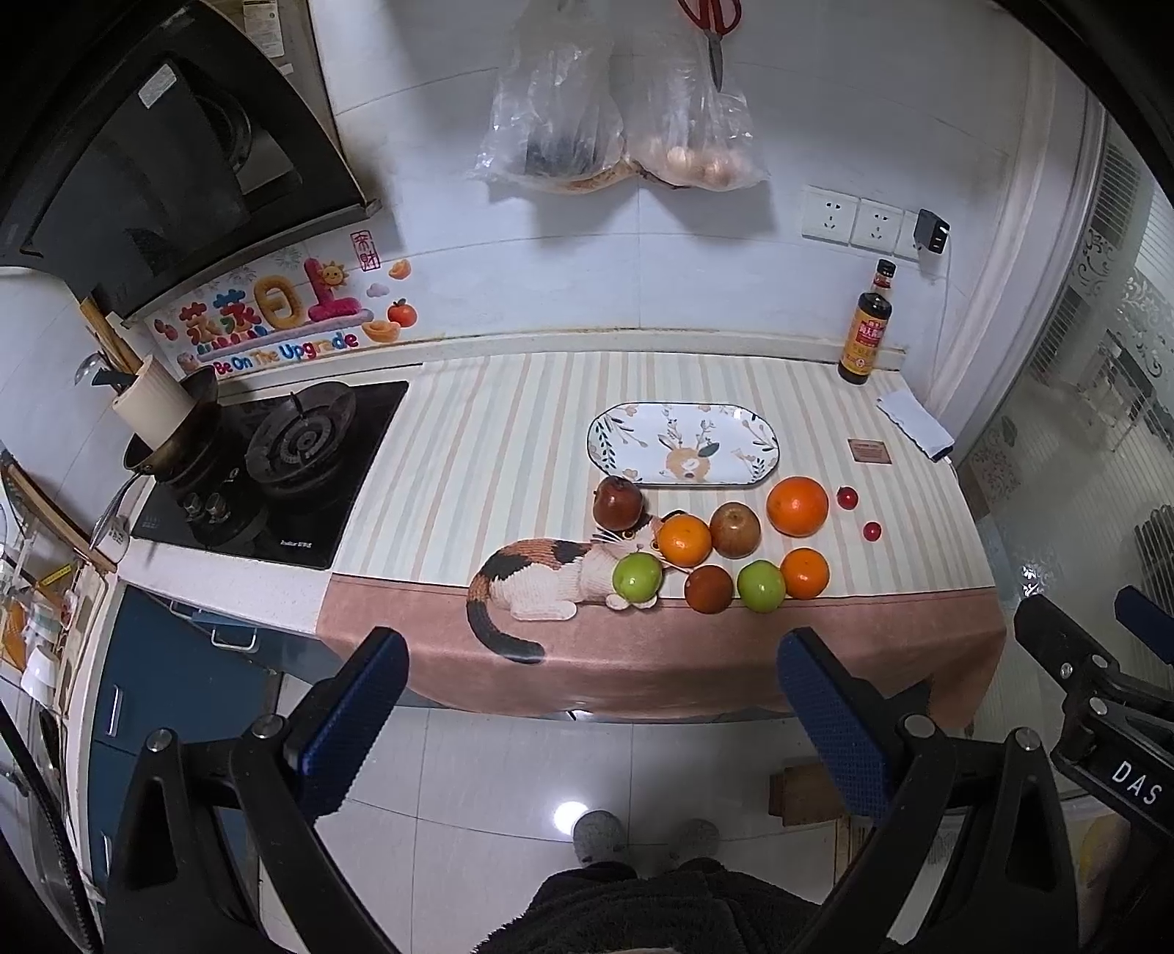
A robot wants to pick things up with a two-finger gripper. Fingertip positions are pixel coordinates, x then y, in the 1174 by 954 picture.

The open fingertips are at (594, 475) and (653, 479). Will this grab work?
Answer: No

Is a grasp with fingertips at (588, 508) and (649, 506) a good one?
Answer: Yes

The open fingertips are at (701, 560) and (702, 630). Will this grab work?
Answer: Yes

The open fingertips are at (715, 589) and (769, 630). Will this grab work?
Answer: No

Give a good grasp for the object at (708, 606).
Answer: [[677, 579], [734, 616]]

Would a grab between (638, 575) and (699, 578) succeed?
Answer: No

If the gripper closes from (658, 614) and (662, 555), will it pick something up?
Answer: No

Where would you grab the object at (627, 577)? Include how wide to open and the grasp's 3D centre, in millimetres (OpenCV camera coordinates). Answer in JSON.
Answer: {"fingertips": [[606, 581], [668, 584]], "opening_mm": 73, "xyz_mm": [56, 100, 525]}

